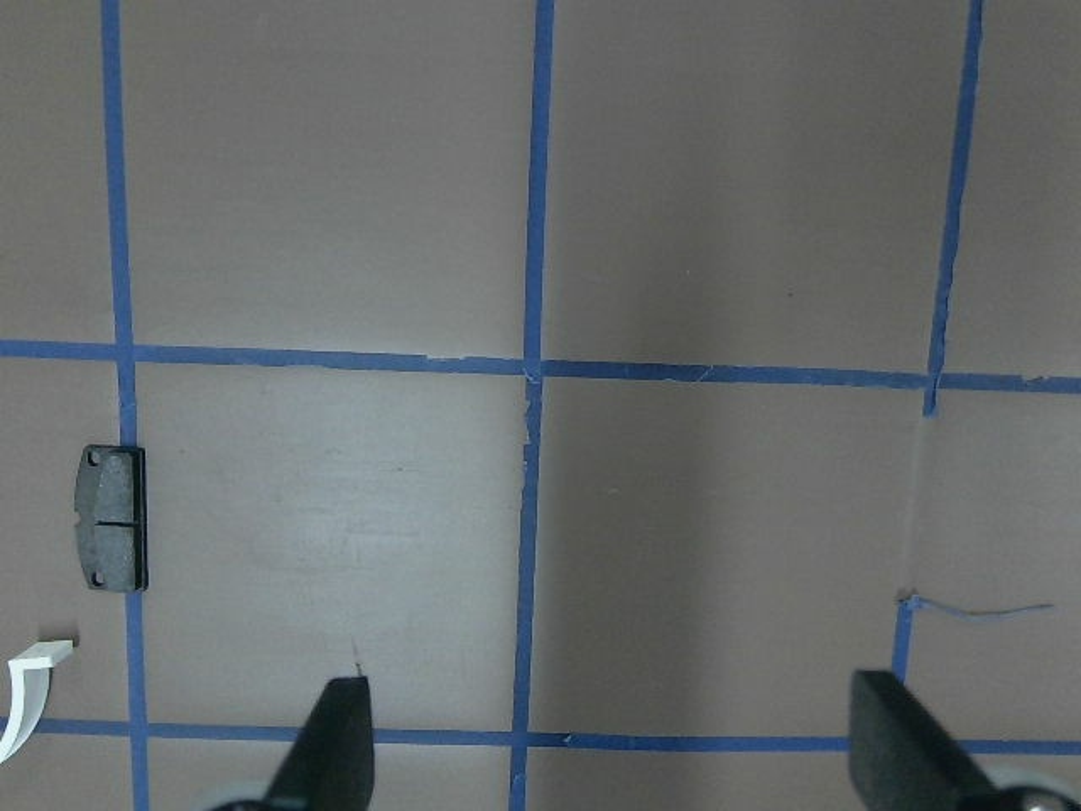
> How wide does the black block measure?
4 centimetres
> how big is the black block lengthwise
9 centimetres
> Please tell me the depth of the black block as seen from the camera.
47 centimetres
